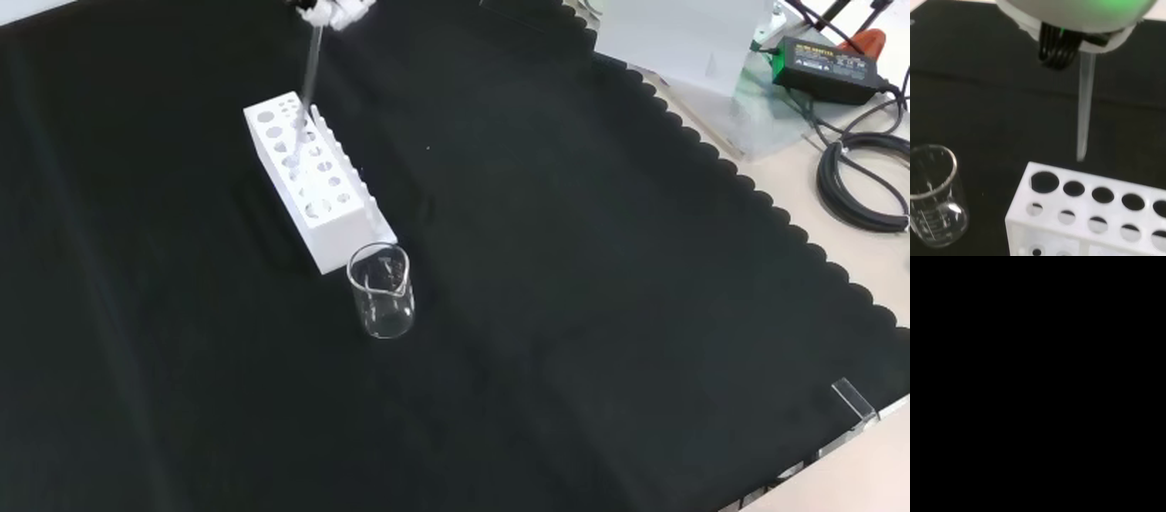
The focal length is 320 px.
nearer the camera, the surface at (x=1003, y=149) or the surface at (x=1020, y=227): surface at (x=1020, y=227)
3D distance between the surface at (x=1093, y=210) and the surface at (x=1006, y=78) (cm): 37.7
camera-to-surface at (x=1114, y=104) distance (cm): 55.2
nearer the camera, the surface at (x=913, y=198) or the surface at (x=1006, y=78): surface at (x=913, y=198)
the surface at (x=1093, y=210) range from camera (cm): 29.8
the surface at (x=964, y=224) camera range (cm): 38.1
